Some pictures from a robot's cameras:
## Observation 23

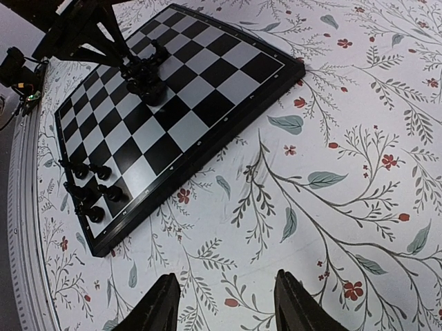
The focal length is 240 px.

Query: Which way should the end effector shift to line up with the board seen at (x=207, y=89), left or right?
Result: Left.
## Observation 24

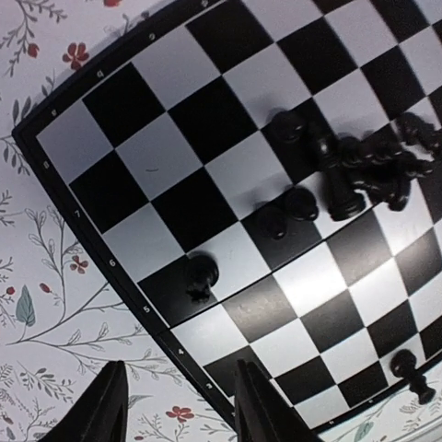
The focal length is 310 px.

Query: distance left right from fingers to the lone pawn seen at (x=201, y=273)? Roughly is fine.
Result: Right 1 cm.
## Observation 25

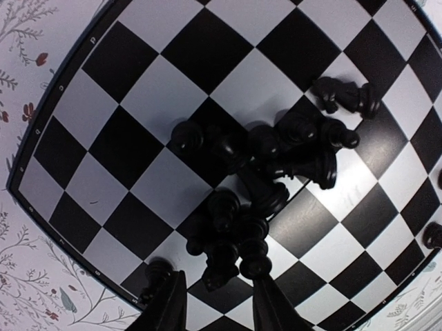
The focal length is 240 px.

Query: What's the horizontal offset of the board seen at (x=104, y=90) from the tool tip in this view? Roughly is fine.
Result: Left 6 cm.
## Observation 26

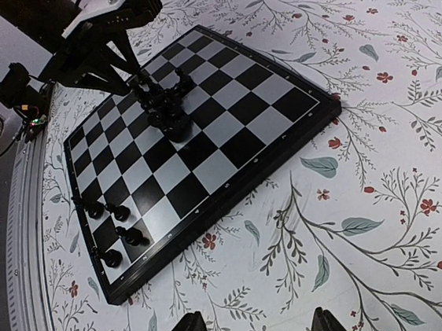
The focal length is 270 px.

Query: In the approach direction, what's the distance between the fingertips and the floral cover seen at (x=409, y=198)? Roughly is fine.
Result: Around 10 cm.
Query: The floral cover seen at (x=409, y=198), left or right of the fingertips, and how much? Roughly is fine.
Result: Right 12 cm.
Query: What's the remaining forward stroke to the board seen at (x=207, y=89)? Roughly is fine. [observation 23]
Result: Around 17 cm.
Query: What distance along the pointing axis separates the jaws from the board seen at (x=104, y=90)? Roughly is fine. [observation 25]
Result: Around 5 cm.
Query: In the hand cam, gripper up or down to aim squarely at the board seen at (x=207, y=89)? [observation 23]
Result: Up.
